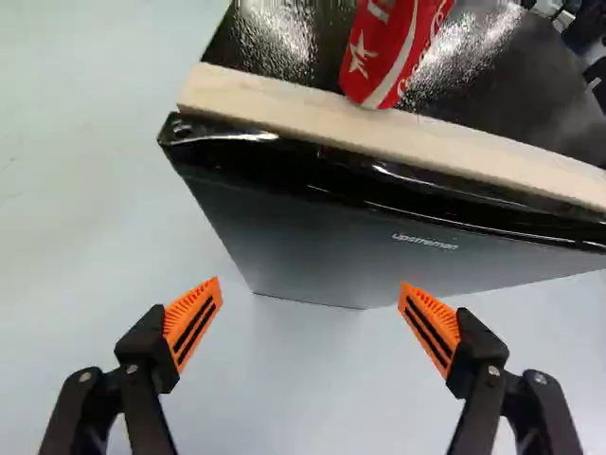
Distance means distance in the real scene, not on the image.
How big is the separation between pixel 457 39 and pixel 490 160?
0.192 meters

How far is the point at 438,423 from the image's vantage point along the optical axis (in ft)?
2.747

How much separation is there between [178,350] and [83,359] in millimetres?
983

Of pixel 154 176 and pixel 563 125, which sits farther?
pixel 154 176

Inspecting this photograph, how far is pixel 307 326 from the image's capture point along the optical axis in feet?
2.911

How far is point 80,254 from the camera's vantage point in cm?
83.9

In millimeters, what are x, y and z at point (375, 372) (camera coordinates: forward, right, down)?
(868, 247, 521)

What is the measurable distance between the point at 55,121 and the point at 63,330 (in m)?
0.964

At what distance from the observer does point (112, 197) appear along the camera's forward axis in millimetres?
936

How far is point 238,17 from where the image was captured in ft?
0.778

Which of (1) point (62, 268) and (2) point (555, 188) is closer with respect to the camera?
(2) point (555, 188)

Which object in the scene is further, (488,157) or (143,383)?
(488,157)

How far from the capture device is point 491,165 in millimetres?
198

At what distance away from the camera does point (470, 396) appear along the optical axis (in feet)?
0.300

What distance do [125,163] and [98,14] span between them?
1.194m

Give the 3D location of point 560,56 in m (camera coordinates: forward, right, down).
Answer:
(0.310, 0.367, -0.267)

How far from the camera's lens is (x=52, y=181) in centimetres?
91.4

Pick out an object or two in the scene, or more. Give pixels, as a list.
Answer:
- fridge (331, 242)
- pale wooden strip (284, 104)
